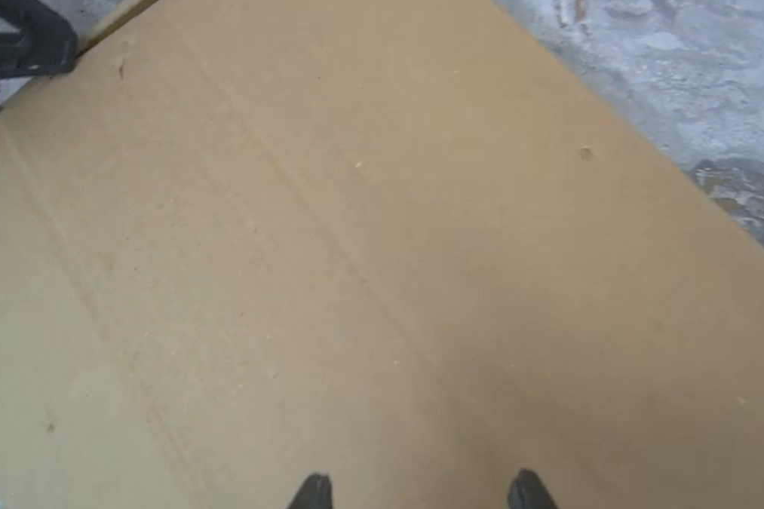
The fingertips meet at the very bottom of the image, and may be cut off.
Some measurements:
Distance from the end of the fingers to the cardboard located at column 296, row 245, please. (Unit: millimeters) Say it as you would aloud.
Eighty-six millimetres

